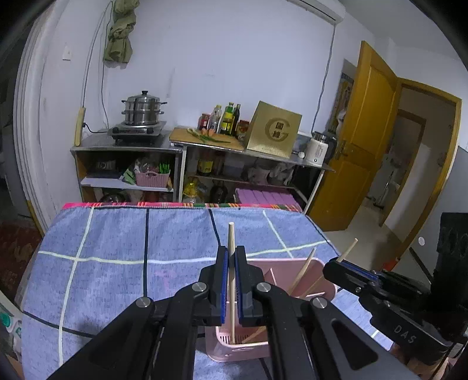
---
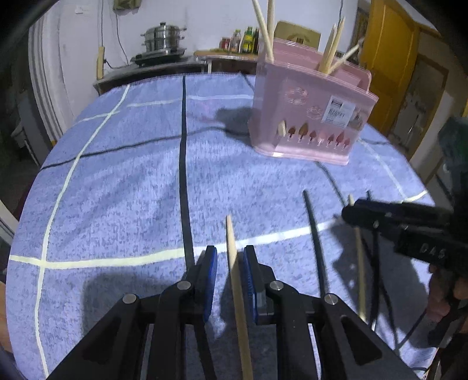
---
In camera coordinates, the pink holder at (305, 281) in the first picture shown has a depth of 225 mm.
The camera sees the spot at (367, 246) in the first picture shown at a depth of 1725 mm.
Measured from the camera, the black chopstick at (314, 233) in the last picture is 144 mm away.
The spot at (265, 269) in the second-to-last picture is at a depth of 210 mm.
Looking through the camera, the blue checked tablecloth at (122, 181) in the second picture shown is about 157 mm away.
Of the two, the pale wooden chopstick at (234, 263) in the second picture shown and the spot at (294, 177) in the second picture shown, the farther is the spot at (294, 177) in the second picture shown.
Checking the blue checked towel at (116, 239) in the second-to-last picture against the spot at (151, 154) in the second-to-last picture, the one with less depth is the blue checked towel at (116, 239) in the second-to-last picture.
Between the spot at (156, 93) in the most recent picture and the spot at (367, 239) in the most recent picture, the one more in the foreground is the spot at (367, 239) in the most recent picture.
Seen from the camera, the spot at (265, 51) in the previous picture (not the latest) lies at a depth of 1144 mm.
